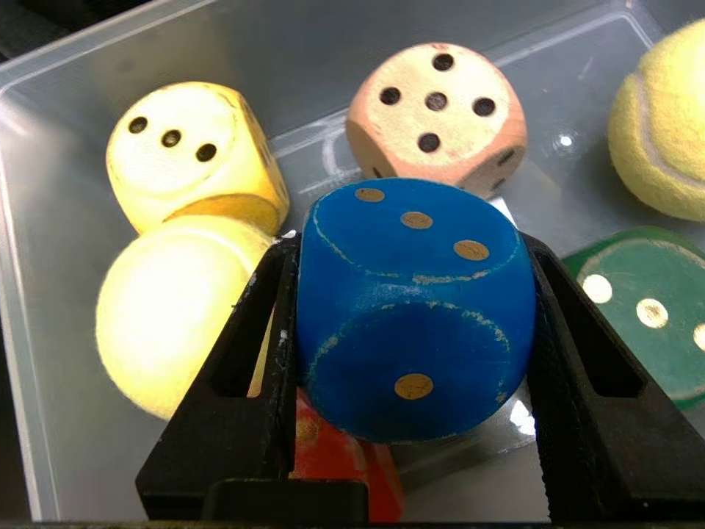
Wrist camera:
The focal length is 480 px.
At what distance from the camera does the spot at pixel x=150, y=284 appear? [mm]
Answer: 152 millimeters
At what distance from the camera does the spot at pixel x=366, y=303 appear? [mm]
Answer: 80 millimeters
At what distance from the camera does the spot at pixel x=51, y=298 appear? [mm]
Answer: 165 millimeters
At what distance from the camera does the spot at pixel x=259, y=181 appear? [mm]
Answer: 190 millimeters
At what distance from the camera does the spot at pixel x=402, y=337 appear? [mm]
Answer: 81 millimeters
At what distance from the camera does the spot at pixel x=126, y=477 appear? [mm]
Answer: 160 millimeters
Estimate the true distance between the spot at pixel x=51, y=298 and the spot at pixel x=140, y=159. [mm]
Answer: 59 millimeters
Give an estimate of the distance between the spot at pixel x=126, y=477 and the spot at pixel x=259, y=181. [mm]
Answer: 113 millimeters
